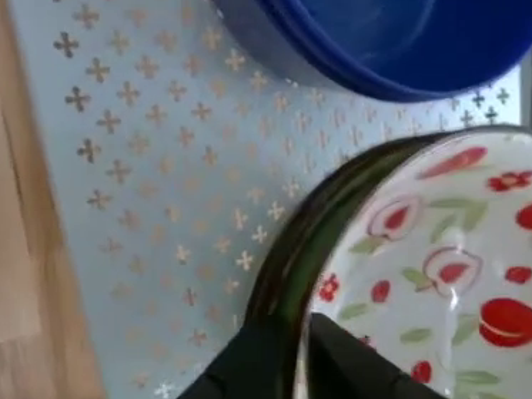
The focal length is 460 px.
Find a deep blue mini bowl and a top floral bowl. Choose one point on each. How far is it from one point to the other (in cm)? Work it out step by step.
Deep blue mini bowl: pixel (402, 47), depth ≈ 17.3 cm
Top floral bowl: pixel (472, 281), depth ≈ 15.7 cm
Difference in the image plane ≈ 8.9 cm
Depth difference = 17.3 - 15.7 = 1.6 cm
Straight-line distance = √(difference in the image plane² + depth difference²) = √(8.9² + 1.6²) = 9.0 cm
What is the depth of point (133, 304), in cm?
16.0
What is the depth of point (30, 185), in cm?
26.4
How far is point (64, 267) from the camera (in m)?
0.277
